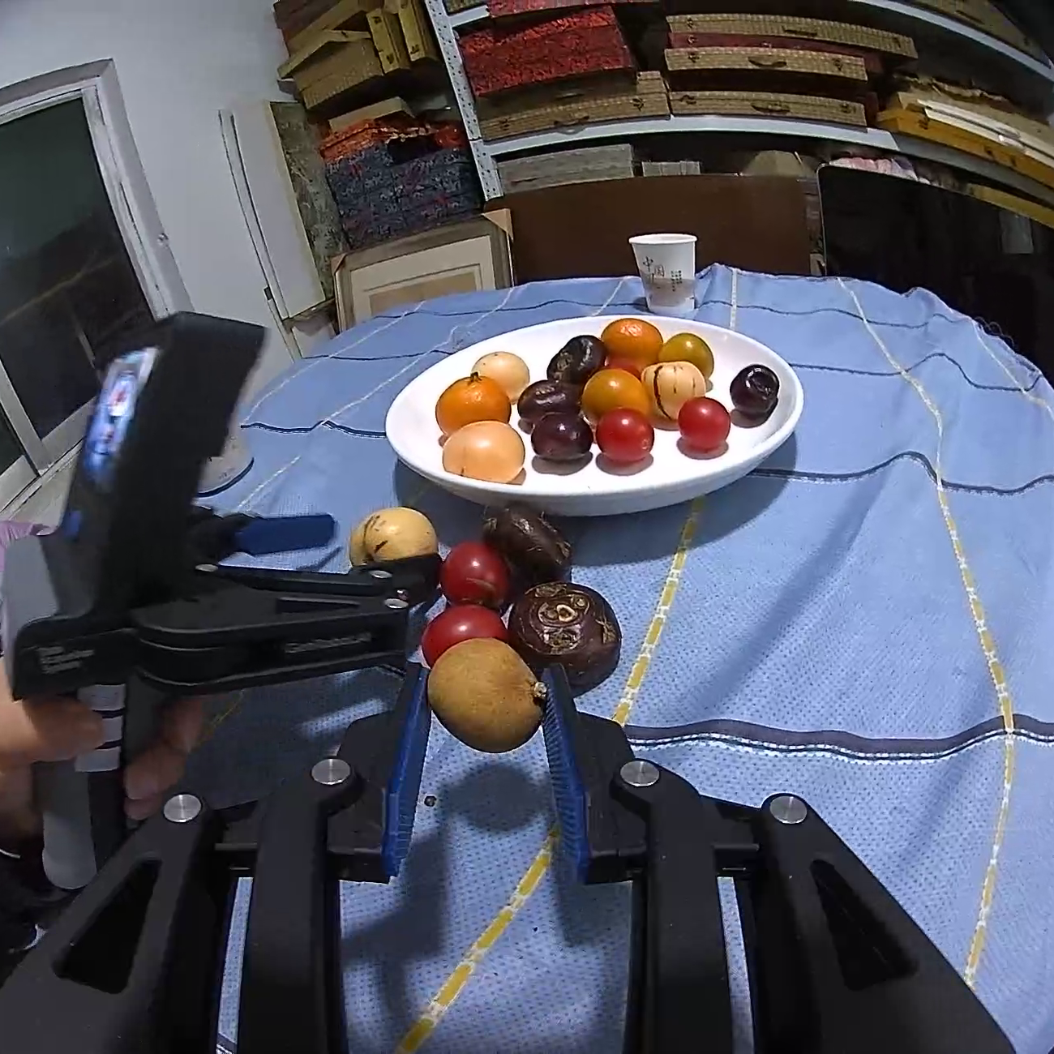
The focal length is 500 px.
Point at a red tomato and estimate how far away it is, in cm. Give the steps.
Position in the image: (459, 623)
Edges: (422, 643), (499, 615)
Size in pixels = √((499 − 422)² + (643 − 615)²) = 82 px
Physical size ≈ 3.0 cm
Depth = focal length × physical size ÷ size in pixels = 500 × 3.0 ÷ 82 = 18.3 cm
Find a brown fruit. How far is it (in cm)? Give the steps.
Position in the image: (486, 696)
Edges: (447, 649), (524, 742)
Size in pixels = √((524 − 447)² + (742 − 649)²) = 121 px
Physical size ≈ 3.0 cm
Depth = focal length × physical size ÷ size in pixels = 500 × 3.0 ÷ 121 = 12.4 cm
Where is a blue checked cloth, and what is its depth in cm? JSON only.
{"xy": [887, 645], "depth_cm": 14.4}
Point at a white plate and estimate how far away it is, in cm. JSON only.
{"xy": [598, 495], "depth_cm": 19.5}
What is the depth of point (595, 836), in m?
0.063
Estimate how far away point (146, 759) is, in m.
0.135
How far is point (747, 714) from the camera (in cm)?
14.6
